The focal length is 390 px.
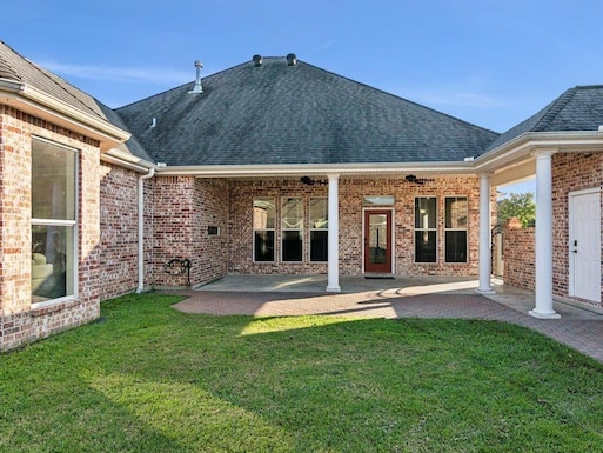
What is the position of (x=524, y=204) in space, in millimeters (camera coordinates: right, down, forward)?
(20463, -2039, 35713)

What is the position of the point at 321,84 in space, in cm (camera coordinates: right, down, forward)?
(68, -488, 1338)

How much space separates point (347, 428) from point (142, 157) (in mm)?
8646

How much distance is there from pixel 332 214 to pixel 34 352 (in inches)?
263

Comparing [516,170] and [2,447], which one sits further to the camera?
[516,170]

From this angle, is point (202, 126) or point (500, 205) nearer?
point (202, 126)

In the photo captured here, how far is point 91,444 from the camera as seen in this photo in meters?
2.69

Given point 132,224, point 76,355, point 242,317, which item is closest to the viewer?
point 76,355

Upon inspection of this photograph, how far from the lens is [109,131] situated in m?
6.30

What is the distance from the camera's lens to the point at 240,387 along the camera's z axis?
3.69m

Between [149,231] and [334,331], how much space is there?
6230 mm

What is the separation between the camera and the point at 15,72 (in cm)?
478

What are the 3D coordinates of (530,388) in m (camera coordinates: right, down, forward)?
(2.20, 1.56, 3.72)

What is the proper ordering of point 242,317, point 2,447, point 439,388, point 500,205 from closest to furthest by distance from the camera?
point 2,447 < point 439,388 < point 242,317 < point 500,205

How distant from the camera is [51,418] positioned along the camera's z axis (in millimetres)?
3064

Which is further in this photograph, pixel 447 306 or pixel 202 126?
pixel 202 126

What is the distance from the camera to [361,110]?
39.4ft

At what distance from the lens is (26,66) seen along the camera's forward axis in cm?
582

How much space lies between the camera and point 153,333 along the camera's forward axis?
5.62 meters

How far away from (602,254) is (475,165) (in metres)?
3.20

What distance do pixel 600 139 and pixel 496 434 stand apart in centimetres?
608

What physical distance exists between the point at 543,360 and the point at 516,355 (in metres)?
0.28

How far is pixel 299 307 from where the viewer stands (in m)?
7.72
